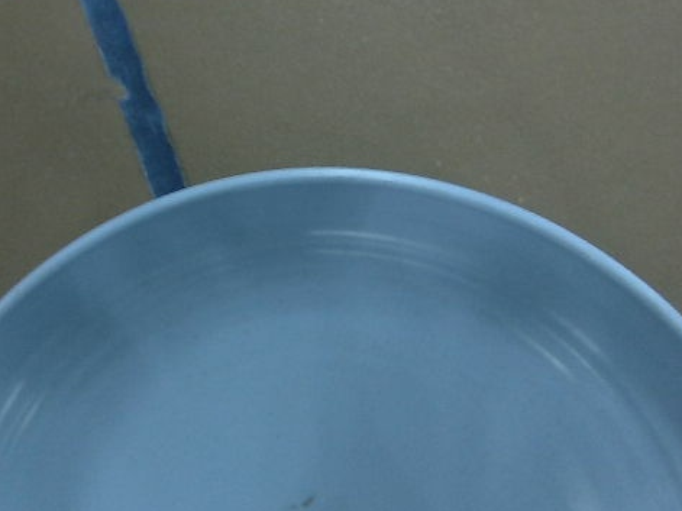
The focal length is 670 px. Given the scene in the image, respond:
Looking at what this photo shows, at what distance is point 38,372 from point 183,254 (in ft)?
0.14

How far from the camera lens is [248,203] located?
14.5cm

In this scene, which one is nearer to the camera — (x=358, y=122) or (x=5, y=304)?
(x=5, y=304)

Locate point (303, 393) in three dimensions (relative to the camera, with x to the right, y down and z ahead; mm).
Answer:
(-9, 33, 160)

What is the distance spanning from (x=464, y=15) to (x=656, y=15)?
47mm

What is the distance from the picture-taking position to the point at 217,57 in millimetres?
172

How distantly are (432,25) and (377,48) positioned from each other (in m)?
0.01

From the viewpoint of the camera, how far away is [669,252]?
0.16 m

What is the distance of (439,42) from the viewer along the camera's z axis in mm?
170

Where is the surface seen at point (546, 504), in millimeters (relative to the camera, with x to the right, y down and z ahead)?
(47, 57, 156)

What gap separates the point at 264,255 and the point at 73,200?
5.5cm

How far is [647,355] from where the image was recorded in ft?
0.47

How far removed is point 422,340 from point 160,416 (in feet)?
0.21

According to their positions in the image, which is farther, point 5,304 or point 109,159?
point 109,159

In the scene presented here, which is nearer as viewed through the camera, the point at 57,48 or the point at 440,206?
the point at 440,206

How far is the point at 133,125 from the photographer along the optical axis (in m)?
0.17

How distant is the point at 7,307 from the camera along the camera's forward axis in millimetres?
141

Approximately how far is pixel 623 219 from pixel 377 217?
0.06 meters

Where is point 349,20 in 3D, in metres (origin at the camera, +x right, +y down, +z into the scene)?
(0.002, -0.060, 0.172)

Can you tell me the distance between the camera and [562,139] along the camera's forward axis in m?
0.17

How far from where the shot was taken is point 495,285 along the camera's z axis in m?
0.15
